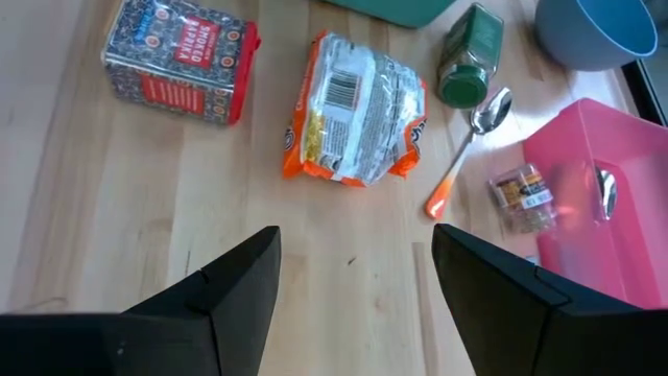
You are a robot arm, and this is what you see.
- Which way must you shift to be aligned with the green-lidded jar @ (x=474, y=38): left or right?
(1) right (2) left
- (1)
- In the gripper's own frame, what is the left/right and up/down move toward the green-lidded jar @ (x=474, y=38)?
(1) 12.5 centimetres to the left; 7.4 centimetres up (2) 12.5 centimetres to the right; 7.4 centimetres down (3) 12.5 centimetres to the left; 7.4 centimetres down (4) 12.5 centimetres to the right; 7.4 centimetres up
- (4)
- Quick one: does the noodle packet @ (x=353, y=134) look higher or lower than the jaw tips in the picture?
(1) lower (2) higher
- (2)
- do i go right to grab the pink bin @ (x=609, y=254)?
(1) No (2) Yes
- (2)
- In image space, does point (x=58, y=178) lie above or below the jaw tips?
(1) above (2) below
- (1)
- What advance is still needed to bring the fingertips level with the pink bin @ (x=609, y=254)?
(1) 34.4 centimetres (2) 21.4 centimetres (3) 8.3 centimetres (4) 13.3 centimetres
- (4)
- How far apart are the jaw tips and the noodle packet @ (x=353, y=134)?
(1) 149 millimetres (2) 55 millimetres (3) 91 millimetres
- (1)
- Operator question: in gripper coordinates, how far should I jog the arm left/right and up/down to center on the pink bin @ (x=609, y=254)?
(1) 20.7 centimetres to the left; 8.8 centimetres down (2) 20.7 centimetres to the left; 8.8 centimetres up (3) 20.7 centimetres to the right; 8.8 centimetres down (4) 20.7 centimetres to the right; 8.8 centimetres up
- (3)
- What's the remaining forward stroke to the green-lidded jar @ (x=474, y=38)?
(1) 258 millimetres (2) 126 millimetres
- (1)
